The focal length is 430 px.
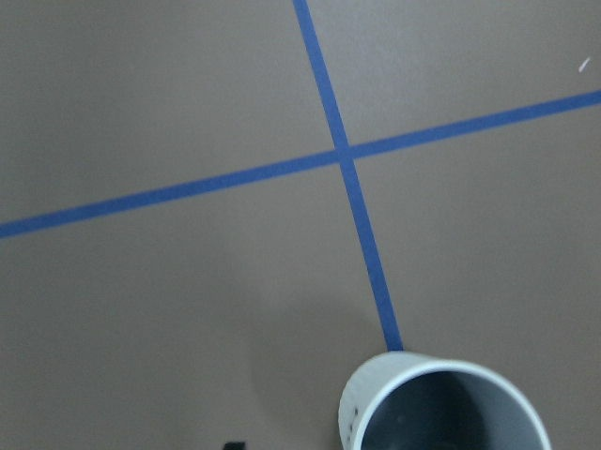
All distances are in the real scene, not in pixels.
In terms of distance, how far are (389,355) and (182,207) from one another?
6.33 inches

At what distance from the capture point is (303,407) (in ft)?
0.860

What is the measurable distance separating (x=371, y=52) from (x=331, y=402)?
23.9cm

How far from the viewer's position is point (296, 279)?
0.911 feet

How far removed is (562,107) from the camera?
305mm

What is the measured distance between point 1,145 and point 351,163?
23.8 centimetres

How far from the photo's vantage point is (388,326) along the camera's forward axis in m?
0.272

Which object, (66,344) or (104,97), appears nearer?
(66,344)

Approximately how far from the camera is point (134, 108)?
300mm

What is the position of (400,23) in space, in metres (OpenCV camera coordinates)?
(0.072, -0.146, 0.317)

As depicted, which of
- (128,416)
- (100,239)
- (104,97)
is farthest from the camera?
(104,97)

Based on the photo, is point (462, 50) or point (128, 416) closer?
point (128, 416)

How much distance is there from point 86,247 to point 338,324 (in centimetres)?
16.9

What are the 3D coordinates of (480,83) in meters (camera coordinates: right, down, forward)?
(0.127, -0.099, 0.308)

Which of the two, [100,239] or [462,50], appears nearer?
[100,239]

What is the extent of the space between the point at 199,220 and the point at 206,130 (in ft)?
0.208

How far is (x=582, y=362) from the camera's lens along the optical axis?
0.269 meters

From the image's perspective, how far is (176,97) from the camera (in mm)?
303

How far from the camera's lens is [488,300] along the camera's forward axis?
276mm

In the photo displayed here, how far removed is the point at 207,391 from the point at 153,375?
0.112ft

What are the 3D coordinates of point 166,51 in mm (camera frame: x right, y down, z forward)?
(-96, -123, 310)

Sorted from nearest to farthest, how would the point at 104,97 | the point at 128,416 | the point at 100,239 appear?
1. the point at 128,416
2. the point at 100,239
3. the point at 104,97

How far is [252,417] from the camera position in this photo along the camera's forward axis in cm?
26.0
